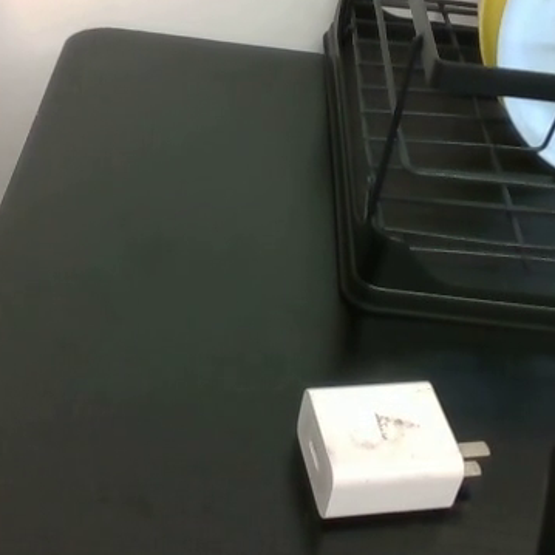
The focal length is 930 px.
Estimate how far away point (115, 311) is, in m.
0.445
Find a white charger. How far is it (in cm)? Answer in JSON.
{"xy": [379, 447], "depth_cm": 35.9}
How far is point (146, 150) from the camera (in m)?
0.560
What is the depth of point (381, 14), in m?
0.614
